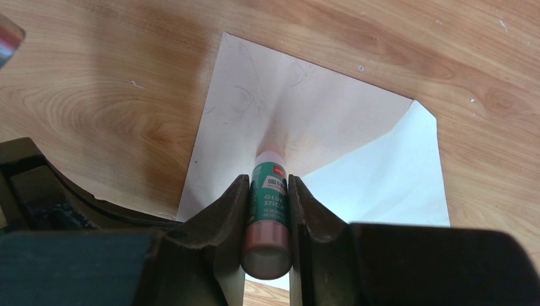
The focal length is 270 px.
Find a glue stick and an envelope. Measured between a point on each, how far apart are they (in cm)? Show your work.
Glue stick: pixel (267, 261), depth: about 9.9 cm
Envelope: pixel (351, 134), depth: about 16.4 cm
Gap in the image plane: about 7.1 cm
Depth gap = 16.4 - 9.9 = 6.5 cm
Straight-line distance = sqrt(gap in the image plane^2 + depth gap^2) = sqrt(7.1^2 + 6.5^2) = 9.6 cm
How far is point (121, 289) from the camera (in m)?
0.031
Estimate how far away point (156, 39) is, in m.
0.146
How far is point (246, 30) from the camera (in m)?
0.144
